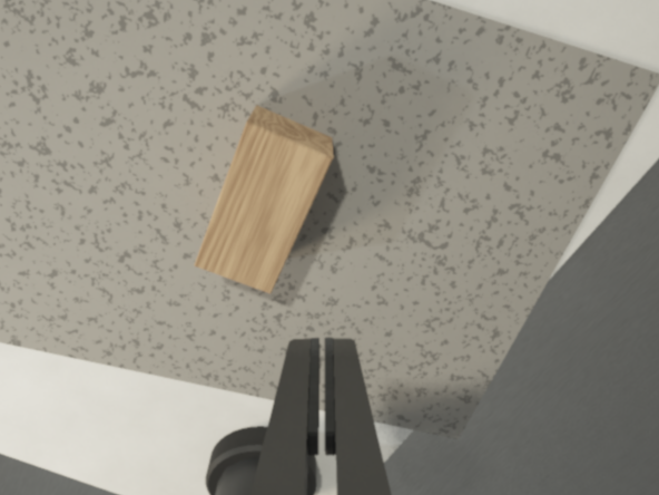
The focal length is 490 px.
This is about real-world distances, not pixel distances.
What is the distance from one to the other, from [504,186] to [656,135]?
0.090 meters

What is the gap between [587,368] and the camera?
1.526 meters

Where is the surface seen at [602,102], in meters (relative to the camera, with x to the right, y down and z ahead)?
(0.155, -0.082, 0.282)

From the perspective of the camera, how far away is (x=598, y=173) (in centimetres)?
30.2

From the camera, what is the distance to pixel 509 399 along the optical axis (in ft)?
5.188

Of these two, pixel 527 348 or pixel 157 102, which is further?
pixel 527 348

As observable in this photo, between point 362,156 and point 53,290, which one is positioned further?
point 53,290

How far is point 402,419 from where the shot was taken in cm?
39.4

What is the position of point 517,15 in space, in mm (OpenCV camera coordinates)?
(99, -123, 262)

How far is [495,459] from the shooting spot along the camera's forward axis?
1707 mm

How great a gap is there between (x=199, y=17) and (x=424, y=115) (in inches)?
5.27

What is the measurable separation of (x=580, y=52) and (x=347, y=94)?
12.8 centimetres

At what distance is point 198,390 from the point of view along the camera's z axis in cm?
38.0

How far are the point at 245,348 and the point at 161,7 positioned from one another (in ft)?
0.742

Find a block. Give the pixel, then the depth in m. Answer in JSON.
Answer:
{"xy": [265, 199], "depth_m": 0.262}

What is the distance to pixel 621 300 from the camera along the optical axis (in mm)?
1413

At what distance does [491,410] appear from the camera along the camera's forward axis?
1603mm

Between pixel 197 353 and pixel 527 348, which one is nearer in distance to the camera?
pixel 197 353
